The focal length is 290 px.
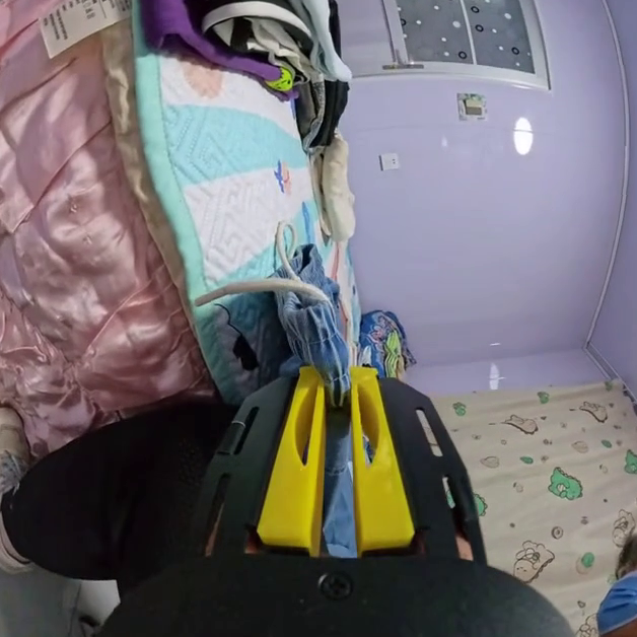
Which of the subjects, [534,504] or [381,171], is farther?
[381,171]

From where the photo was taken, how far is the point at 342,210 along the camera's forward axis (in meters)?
1.01

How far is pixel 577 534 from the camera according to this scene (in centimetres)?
100.1

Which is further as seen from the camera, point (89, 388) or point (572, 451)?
point (572, 451)

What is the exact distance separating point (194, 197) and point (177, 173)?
28 mm

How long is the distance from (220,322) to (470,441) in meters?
2.29

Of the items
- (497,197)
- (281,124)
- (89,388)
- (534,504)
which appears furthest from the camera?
(497,197)

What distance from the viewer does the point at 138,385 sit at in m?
0.29

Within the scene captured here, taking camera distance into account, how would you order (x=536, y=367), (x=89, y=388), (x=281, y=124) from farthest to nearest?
(x=536, y=367), (x=281, y=124), (x=89, y=388)

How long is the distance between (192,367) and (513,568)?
6.884 ft

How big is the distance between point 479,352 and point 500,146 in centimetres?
206.5

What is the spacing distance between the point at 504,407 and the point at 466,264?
4.399ft

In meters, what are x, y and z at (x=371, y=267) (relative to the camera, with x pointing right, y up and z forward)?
(0.455, 0.454, 2.456)

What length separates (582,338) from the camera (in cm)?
250.6

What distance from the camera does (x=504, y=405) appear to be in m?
2.14

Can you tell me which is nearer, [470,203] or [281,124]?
[281,124]

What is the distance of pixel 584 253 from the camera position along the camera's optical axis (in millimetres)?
2047

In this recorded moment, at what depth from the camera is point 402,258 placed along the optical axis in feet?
7.84

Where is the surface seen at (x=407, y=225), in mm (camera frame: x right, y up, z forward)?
(712, 784, 2246)

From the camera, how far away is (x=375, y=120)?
6.098ft

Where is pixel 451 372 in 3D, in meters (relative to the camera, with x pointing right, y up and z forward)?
(1.405, -0.540, 2.753)

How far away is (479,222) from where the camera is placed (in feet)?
7.01

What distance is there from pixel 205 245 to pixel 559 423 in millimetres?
2808
